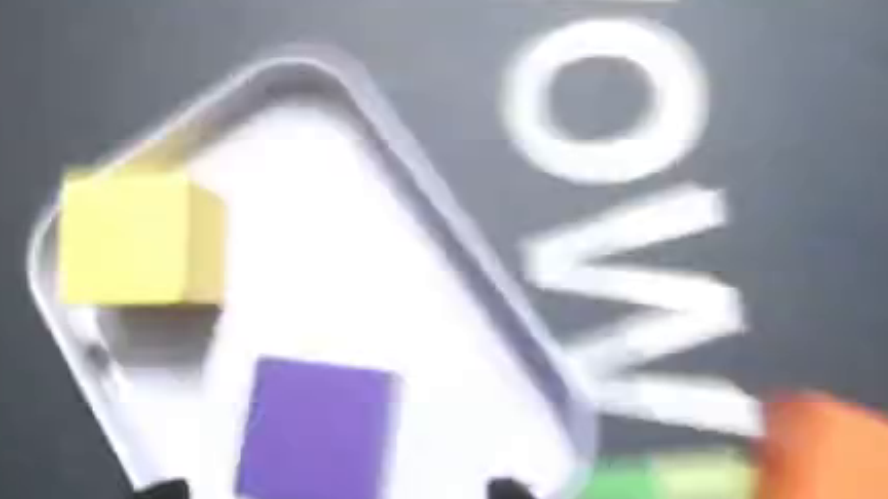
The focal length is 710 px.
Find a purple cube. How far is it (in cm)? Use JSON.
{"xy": [321, 419], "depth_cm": 14.0}
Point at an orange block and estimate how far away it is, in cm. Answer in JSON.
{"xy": [864, 493], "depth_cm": 12.4}
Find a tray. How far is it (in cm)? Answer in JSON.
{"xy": [358, 265], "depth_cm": 16.8}
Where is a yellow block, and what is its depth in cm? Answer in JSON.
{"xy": [142, 235], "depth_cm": 14.8}
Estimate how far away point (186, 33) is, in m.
0.18
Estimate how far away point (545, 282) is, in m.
0.16
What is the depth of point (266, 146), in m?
0.17
